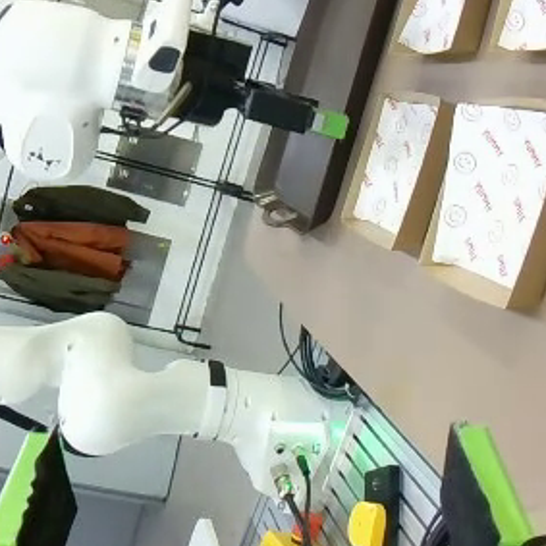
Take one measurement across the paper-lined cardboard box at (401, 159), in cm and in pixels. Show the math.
Real size ≈ 15.1 cm
Endpoints: (378, 244), (420, 95)
Size in pixels = √((420 − 378)² + (244 − 95)²) = 155 px
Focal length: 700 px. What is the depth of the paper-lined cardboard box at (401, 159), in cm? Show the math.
Depth = focal length × real size / size in pixels = 700 × 15.1 / 155 = 68.2 cm
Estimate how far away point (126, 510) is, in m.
4.453
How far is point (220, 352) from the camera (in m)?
4.053
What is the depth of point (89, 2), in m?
3.974
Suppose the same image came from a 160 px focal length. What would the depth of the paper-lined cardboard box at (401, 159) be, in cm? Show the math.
Depth = focal length × real size / size in pixels = 160 × 15.1 / 155 = 15.6 cm
